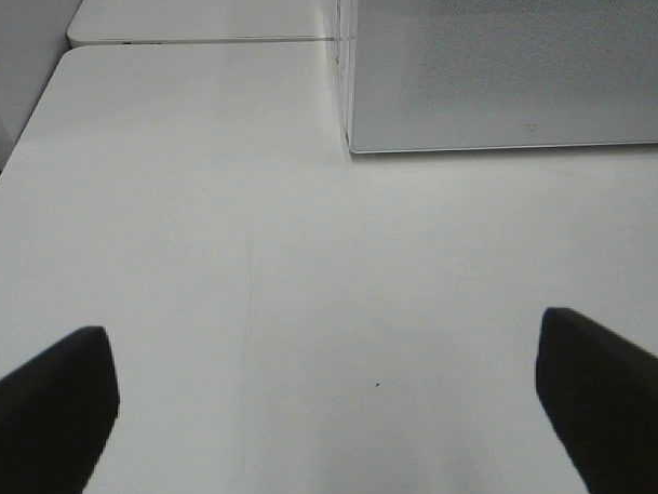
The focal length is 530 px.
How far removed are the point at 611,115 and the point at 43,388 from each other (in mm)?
559

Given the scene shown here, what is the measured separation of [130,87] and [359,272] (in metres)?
0.380

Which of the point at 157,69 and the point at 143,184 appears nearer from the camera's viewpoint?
the point at 143,184

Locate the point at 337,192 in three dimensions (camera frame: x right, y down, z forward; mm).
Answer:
(8, -53, 517)

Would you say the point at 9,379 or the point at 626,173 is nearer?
the point at 9,379

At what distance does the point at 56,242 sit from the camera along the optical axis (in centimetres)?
47.7

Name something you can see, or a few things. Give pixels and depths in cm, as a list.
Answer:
- door [504,65]: 47.1 cm
- tabletop [311,259]: 46.4 cm

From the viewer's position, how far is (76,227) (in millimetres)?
489

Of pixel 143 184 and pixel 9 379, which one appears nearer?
pixel 9 379

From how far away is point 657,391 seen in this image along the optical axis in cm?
8.4

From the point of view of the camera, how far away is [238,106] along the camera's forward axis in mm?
606

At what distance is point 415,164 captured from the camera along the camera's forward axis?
54.1 centimetres

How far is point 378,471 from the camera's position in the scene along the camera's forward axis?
1.157ft

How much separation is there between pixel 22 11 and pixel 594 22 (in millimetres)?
583

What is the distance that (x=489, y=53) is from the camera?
0.461 m

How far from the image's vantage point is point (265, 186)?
523mm

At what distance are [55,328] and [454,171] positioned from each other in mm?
383

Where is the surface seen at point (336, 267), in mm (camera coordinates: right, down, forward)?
(7, 18, 459)
